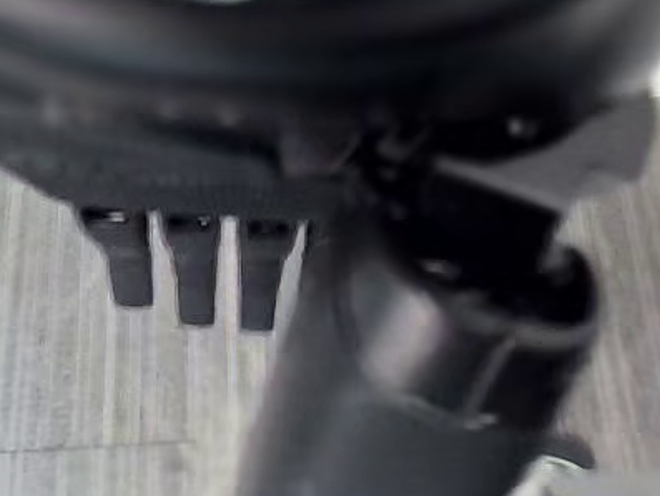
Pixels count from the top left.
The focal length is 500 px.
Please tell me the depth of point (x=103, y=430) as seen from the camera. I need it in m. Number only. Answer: 0.554
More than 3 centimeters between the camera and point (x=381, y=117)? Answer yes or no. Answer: yes
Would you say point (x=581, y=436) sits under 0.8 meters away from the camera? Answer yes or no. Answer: yes
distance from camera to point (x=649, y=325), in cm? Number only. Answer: 60.6
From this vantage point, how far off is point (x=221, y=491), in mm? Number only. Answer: 531
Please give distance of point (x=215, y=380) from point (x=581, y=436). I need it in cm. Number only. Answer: 41.3
